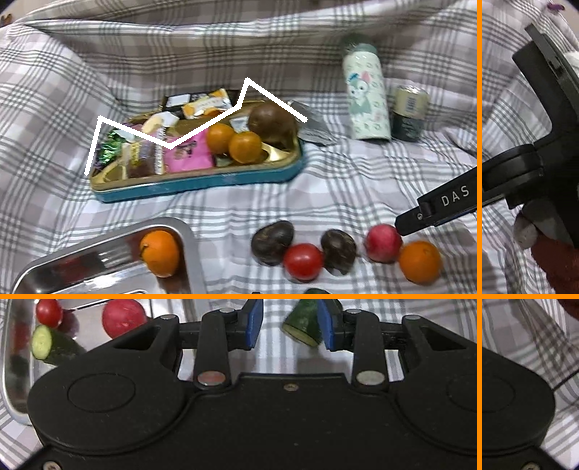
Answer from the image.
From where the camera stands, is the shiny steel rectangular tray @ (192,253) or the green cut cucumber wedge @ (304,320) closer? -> The green cut cucumber wedge is closer to the camera.
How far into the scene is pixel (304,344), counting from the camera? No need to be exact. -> The camera is 20 centimetres from pixel (304,344).
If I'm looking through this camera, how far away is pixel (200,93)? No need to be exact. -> The depth is 41 centimetres.
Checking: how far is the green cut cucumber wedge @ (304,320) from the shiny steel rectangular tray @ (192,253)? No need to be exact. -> Roughly 11 centimetres in a straight line.
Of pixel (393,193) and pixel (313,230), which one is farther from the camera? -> Pixel (393,193), it's more distant.
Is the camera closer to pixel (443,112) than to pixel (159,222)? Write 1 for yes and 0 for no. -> 0
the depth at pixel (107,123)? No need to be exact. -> I'd estimate 36 centimetres.
